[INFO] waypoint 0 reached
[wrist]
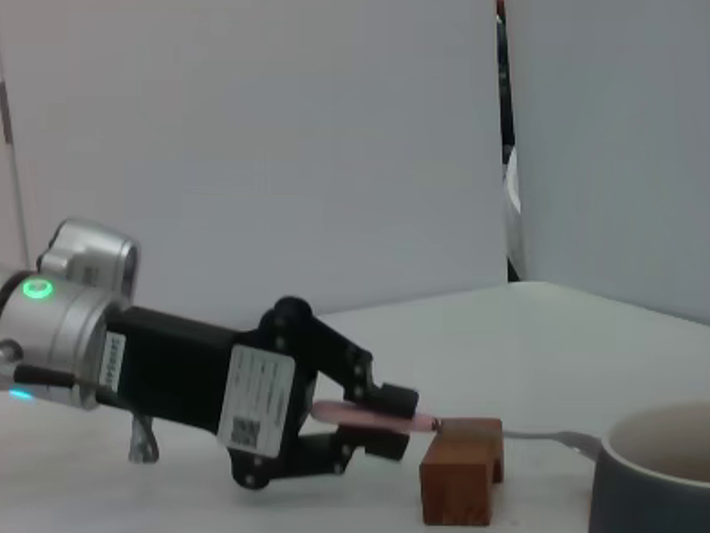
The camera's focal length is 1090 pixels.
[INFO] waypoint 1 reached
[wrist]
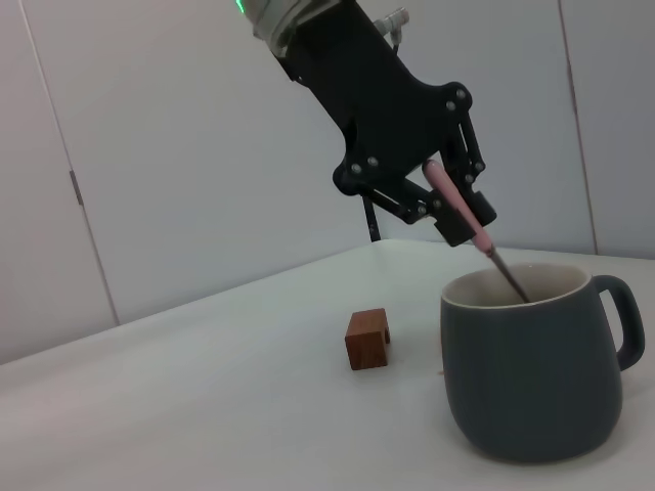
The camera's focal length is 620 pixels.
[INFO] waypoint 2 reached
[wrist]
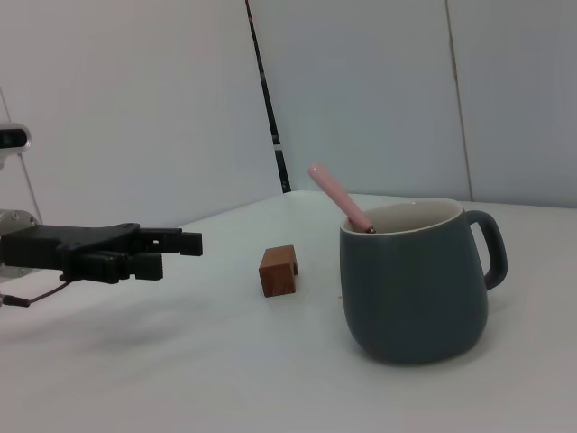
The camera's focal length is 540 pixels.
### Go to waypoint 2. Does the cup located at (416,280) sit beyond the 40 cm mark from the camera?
No.

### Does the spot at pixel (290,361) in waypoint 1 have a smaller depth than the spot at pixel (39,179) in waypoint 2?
Yes.

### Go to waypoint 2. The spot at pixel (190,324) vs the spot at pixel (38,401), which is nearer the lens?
The spot at pixel (38,401).

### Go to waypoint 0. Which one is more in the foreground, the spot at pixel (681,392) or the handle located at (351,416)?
The handle located at (351,416).

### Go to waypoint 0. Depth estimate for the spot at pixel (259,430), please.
50.5 cm.

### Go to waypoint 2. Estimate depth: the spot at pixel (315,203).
89.2 cm.

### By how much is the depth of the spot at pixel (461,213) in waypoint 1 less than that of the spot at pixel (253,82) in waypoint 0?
51.6 cm.

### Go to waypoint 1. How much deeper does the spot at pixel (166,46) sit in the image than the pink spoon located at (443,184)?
47.5 cm.

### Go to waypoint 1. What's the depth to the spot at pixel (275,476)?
37.4 cm.

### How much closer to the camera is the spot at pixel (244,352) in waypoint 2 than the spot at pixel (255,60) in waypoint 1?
48.1 cm.

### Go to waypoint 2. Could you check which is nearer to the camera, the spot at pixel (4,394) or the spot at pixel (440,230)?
The spot at pixel (440,230).

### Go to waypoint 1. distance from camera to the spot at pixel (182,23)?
84.4 cm.

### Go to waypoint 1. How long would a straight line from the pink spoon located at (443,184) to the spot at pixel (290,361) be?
26.4 cm.

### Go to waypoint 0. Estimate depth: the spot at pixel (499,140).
97.1 cm.

